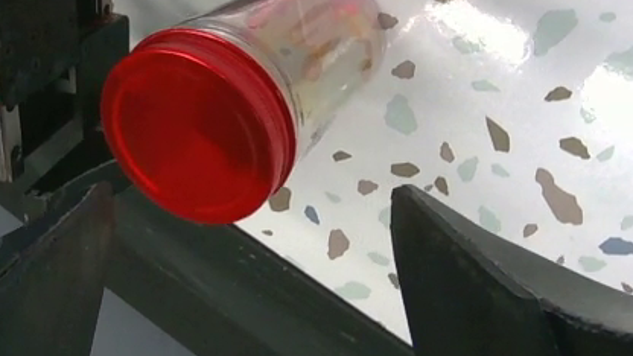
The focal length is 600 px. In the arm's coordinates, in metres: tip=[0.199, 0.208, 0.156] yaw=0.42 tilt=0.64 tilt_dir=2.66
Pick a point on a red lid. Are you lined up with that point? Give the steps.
Red lid: pixel (198, 120)
Going straight down, the gripper lands at: (310, 132)
Error right in the image: about -0.026 m
Error up in the image: about 0.007 m
Image right, in the arm's axes = (cos(yaw), sin(yaw)) = (cos(0.42), sin(0.42)) = (0.913, 0.408)
Image up, in the arm's axes = (-sin(yaw), cos(yaw)) = (-0.408, 0.913)
Move = error right * image right + error up * image up = -0.026 * (0.913, 0.408) + 0.007 * (-0.408, 0.913) = (-0.027, -0.004) m
New position = tip + move = (0.199, 0.208) + (-0.027, -0.004) = (0.172, 0.204) m
Length of the move = sqrt((-0.027)^2 + (-0.004)^2) = 0.027 m
Lined up (within 0.02 m)? 0.027 >= 0.02, so no
